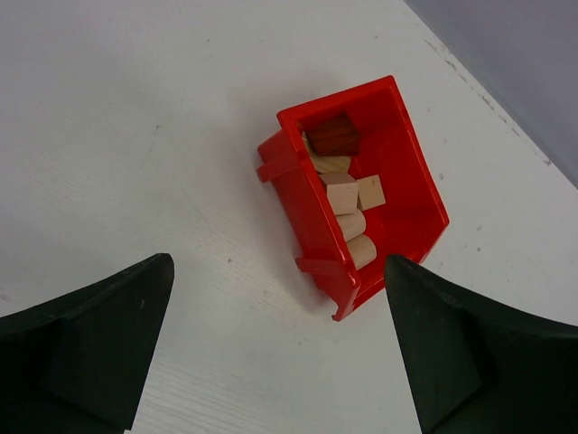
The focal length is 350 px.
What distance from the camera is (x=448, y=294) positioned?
96mm

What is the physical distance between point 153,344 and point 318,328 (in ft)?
0.740

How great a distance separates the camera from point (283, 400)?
1.022 ft

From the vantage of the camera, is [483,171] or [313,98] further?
[483,171]

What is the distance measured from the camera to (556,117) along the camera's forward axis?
1.714 feet

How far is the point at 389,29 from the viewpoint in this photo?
1.347 ft

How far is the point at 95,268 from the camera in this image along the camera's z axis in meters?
0.254

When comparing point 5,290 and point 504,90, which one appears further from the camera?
point 504,90

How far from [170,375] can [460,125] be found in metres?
0.435

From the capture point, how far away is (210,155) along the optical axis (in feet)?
0.981

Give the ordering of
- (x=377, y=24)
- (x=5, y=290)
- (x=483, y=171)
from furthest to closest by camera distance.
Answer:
(x=483, y=171), (x=377, y=24), (x=5, y=290)

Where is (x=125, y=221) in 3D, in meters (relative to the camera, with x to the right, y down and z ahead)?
(-0.128, 0.001, 0.265)

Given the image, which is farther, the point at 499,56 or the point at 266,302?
the point at 499,56

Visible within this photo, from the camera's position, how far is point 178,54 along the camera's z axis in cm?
29.3

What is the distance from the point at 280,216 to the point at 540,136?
47.9 centimetres

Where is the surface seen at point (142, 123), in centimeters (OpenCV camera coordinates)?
(-12.0, -7.6, 27.5)

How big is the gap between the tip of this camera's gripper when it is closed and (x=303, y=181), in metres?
0.126

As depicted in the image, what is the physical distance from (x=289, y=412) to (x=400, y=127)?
27.0 cm

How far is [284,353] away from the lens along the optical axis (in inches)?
12.45

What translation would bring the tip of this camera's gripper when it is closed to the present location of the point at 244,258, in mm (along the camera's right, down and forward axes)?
(-36, 9, 158)

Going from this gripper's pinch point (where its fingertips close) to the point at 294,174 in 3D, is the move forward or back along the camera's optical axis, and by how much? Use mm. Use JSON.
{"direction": "forward", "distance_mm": 124}

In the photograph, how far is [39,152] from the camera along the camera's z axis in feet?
0.800

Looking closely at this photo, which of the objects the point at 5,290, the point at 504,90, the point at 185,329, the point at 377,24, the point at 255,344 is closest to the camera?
the point at 5,290

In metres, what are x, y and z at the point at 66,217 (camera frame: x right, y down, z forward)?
(-0.163, -0.002, 0.249)

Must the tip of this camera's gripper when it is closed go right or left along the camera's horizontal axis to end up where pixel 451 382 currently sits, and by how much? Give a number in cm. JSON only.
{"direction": "right", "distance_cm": 4.8}

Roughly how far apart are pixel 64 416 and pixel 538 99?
633mm

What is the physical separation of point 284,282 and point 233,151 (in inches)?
4.95
